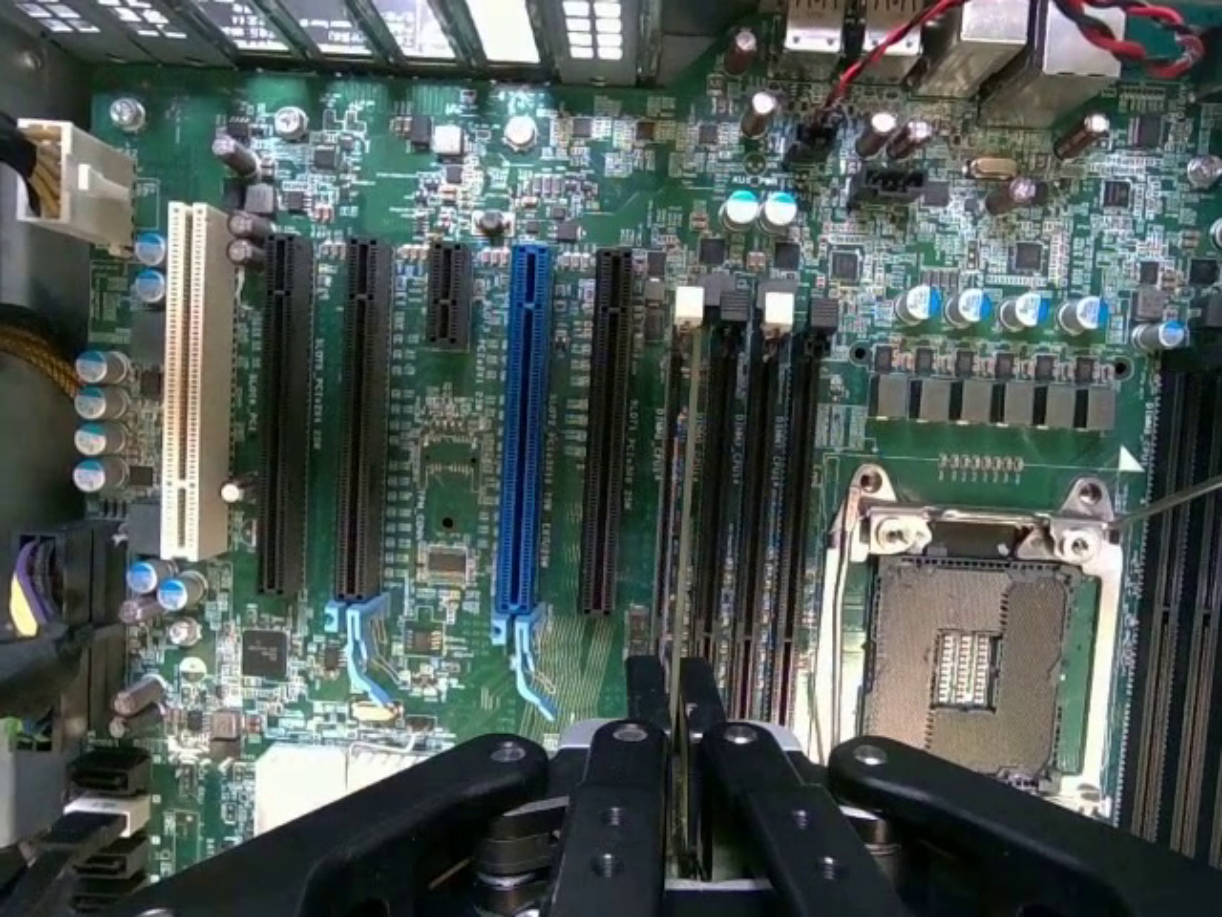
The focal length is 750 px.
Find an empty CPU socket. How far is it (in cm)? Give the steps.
Pixel: (965, 658)
Edges: (873, 656), (1054, 671)
Apparent size = sqrt((1054 - 873)**2 + (671 - 656)**2) = 182 px
Actual size ~ 4.7 cm
Depth = focal length * actual size / apparent size = 750 * 4.7 / 182 = 19.4 cm
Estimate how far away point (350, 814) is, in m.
0.09
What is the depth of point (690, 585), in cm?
19.2
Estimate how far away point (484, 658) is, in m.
0.20
